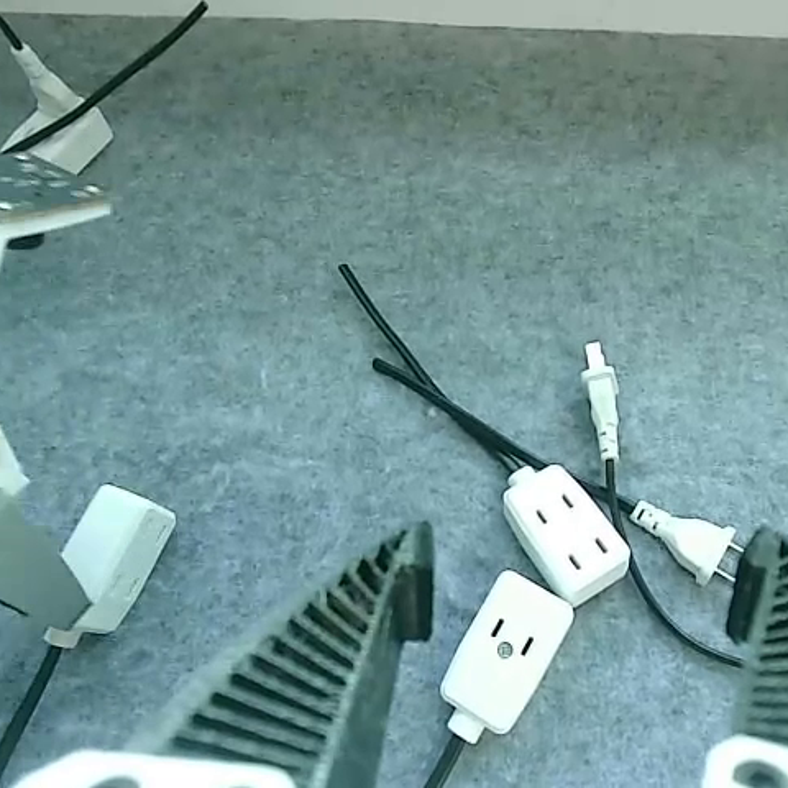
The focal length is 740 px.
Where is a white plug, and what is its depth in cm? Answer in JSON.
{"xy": [516, 632], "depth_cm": 24.7}
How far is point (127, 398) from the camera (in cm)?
30.4
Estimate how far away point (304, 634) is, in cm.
9.5
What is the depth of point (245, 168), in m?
0.368
